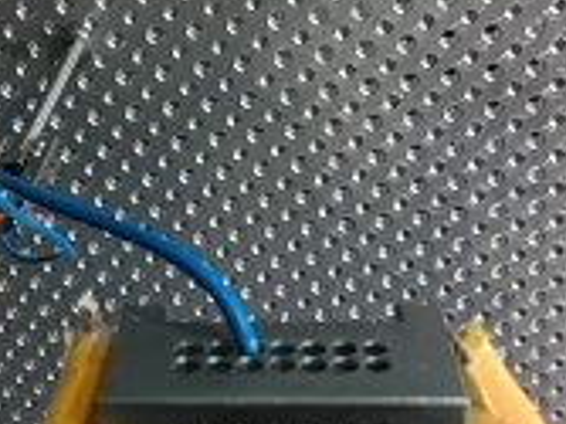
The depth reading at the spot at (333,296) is 577mm.
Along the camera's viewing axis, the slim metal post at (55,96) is 489mm out.
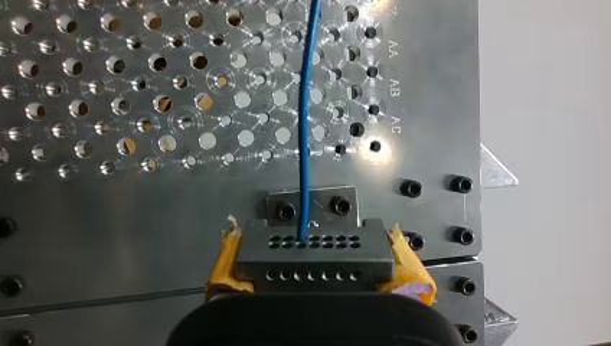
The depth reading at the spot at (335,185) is 239mm.
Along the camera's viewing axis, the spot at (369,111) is 238mm out.
